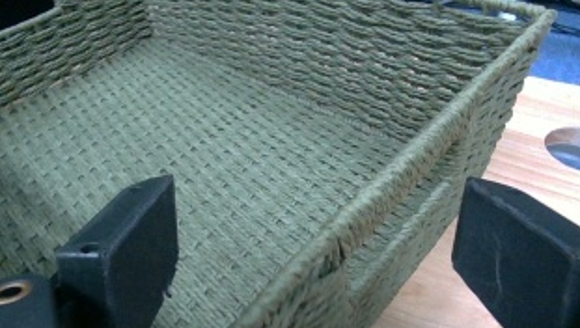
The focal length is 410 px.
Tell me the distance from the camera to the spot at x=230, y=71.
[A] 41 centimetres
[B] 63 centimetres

[A] 41 centimetres

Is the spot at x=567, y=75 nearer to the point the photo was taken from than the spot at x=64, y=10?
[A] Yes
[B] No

[B] No

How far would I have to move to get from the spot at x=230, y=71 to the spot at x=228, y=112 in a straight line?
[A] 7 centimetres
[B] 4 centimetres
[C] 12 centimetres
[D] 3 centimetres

[A] 7 centimetres

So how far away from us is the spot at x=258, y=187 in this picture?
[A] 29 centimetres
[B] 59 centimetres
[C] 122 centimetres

[A] 29 centimetres

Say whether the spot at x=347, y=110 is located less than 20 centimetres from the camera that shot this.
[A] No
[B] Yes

[A] No

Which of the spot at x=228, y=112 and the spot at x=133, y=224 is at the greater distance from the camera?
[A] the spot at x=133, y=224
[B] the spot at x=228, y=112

[B] the spot at x=228, y=112

